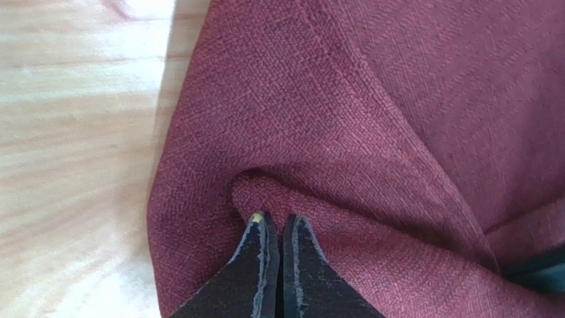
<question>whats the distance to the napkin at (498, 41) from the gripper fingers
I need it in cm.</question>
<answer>approx 9.7 cm</answer>
